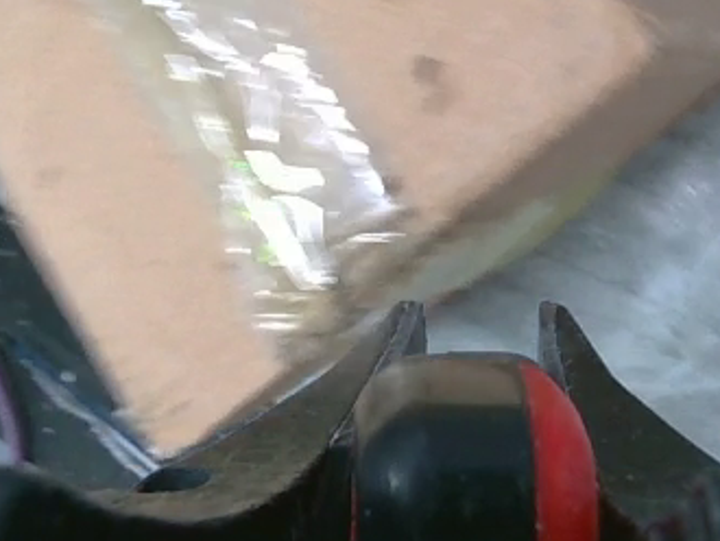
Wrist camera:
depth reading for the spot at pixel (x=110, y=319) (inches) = 9
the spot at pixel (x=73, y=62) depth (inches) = 8
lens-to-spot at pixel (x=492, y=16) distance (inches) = 6
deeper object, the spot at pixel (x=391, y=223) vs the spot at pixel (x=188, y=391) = spot at pixel (x=188, y=391)
